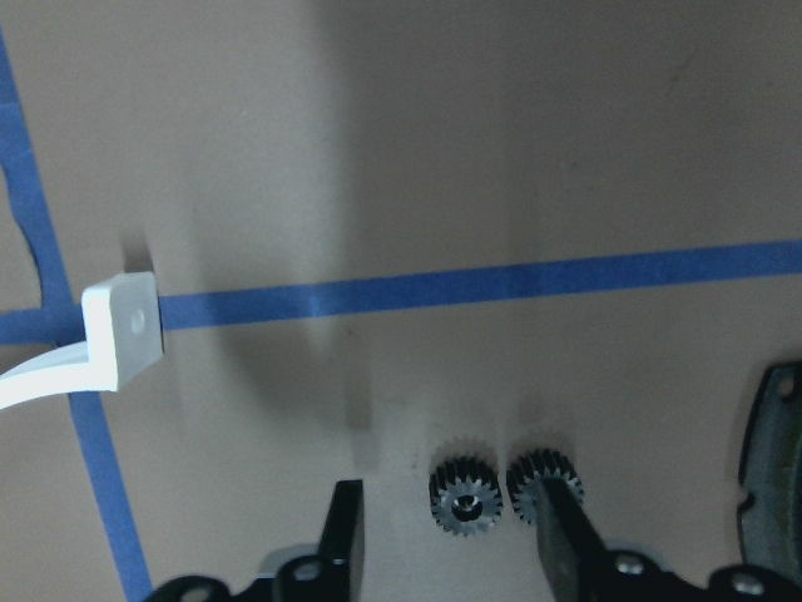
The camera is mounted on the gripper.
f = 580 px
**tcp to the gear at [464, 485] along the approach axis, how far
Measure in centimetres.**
About 1.5cm.

